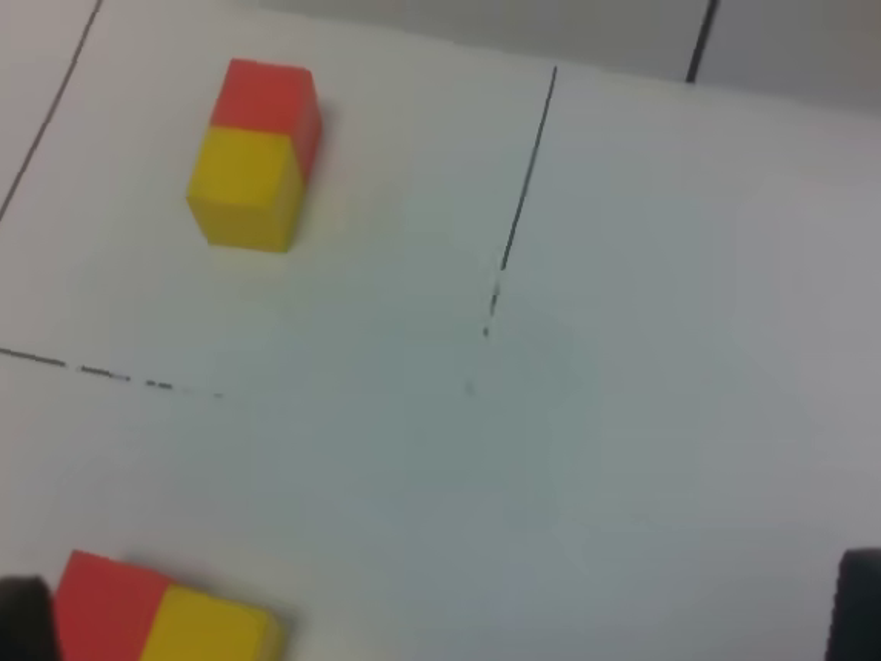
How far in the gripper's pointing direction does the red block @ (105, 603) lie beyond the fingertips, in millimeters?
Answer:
204 millimeters
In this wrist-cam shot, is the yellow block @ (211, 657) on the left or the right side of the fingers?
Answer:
Left
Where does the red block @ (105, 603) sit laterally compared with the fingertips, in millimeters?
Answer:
Left by 112 millimeters
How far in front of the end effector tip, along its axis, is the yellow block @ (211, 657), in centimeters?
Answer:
19.0 centimeters
